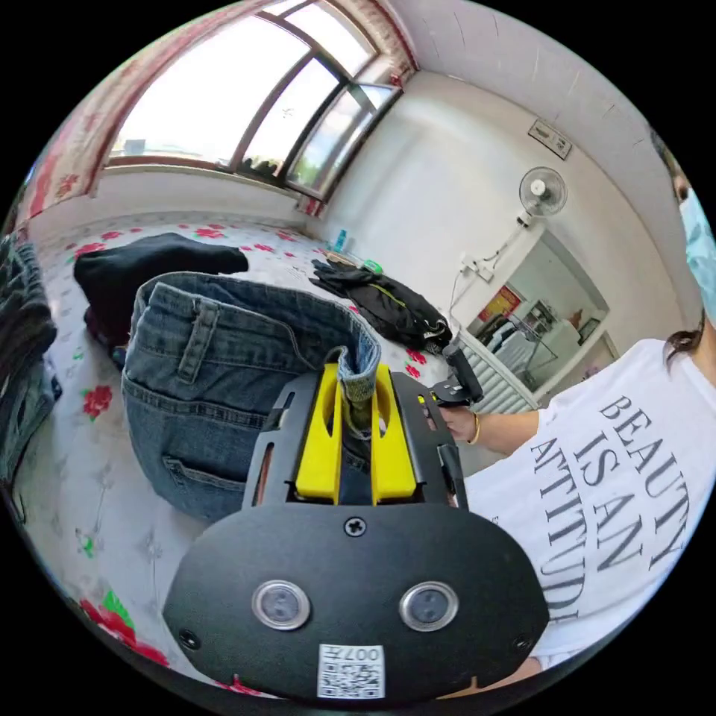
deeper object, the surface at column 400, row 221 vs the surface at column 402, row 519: the surface at column 400, row 221
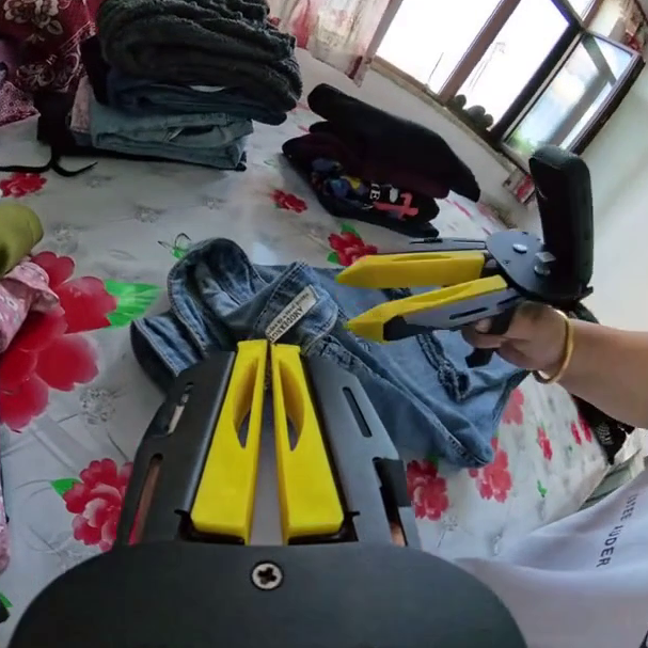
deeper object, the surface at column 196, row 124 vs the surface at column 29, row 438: the surface at column 196, row 124
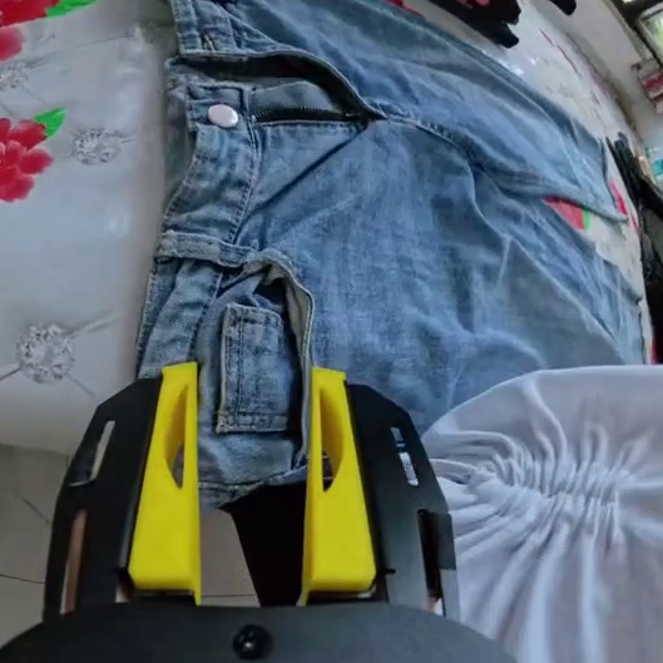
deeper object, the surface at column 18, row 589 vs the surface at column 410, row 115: the surface at column 18, row 589
